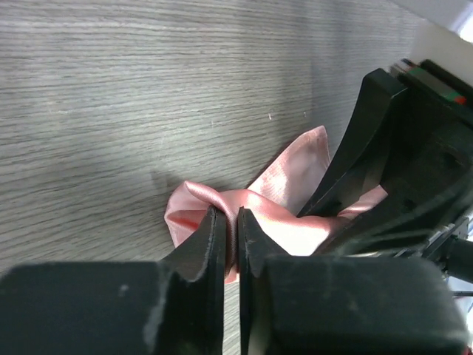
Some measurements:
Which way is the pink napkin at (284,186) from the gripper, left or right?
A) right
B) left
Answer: A) right
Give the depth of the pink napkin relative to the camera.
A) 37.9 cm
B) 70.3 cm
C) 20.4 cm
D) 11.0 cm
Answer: C) 20.4 cm
